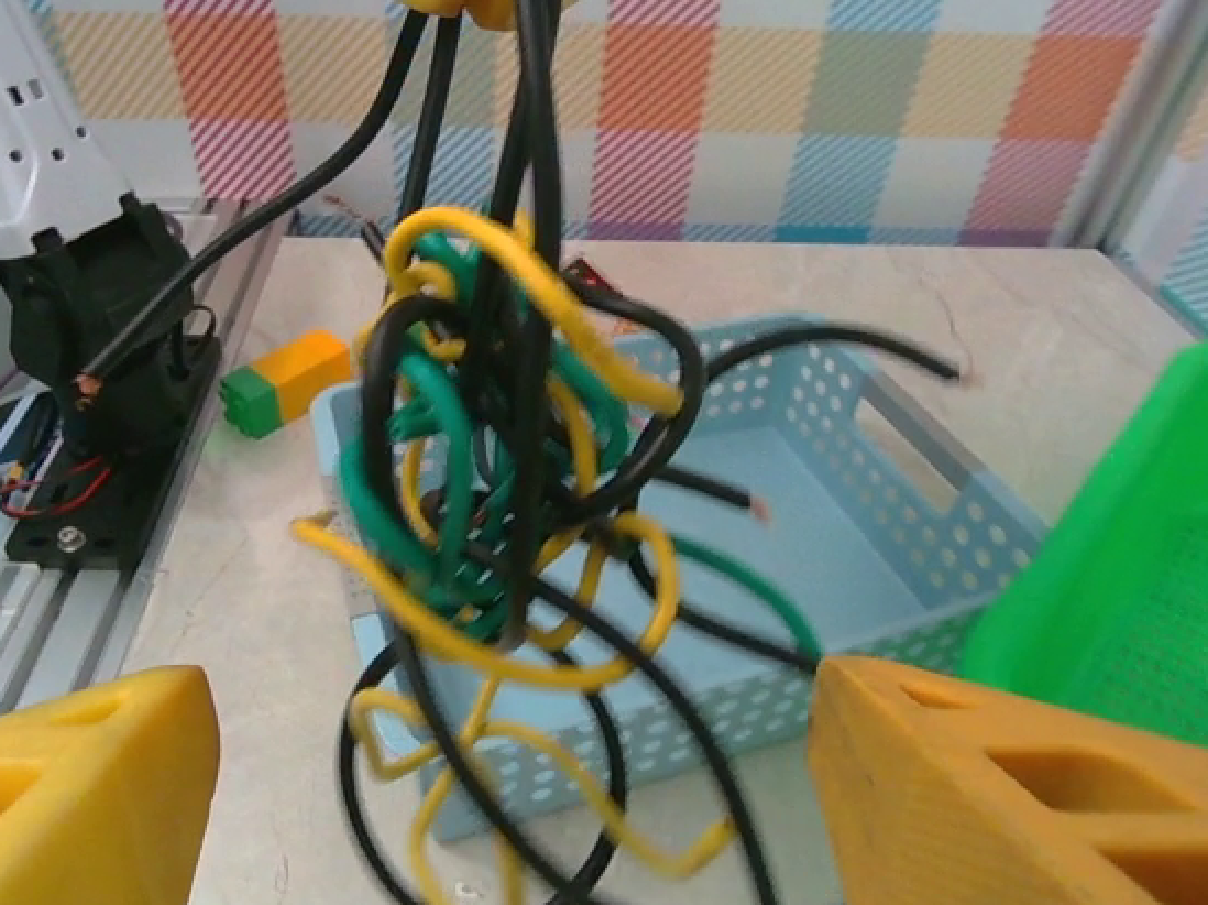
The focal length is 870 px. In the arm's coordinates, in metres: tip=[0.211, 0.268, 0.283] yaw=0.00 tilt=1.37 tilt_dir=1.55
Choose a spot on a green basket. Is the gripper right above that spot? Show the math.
Green basket: at (1103, 630)
Going straight down, the gripper lands: below the picture
Gap right in the picture ≈ 0.310 m
Gap up in the picture ≈ 0.206 m
Picture right, in the arm's axes = (cos(yaw), sin(yaw)) = (cos(0.00), sin(0.00)) = (1.000, 0.000)
Picture up, in the arm's axes = (-sin(yaw), cos(yaw)) = (0.000, 1.000)
Move = gap right × picture right + gap up × picture up = 0.310 × (1.000, 0.000) + 0.206 × (0.000, 1.000) = (0.310, 0.206) m
New position = tip + move = (0.211, 0.268) + (0.310, 0.206) = (0.521, 0.474) m
Length of the move = √(0.310² + 0.206²) = 0.372 m
Lined up (within 0.02 m)? 0.372 ≥ 0.02, so no
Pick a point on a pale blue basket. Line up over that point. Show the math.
Pale blue basket: at (892, 564)
Going straight down, the gripper lands: below the picture
Gap right in the picture ≈ 0.223 m
Gap up in the picture ≈ 0.251 m
Picture right, in the arm's axes = (cos(yaw), sin(yaw)) = (cos(0.00), sin(0.00)) = (1.000, 0.000)
Picture up, in the arm's axes = (-sin(yaw), cos(yaw)) = (0.000, 1.000)
Move = gap right × picture right + gap up × picture up = 0.223 × (1.000, 0.000) + 0.251 × (0.000, 1.000) = (0.223, 0.251) m
New position = tip + move = (0.211, 0.268) + (0.223, 0.251) = (0.434, 0.519) m
Length of the move = √(0.223² + 0.251²) = 0.336 m
Lined up before moving (within 0.02 m)? 0.336 ≥ 0.02, so no
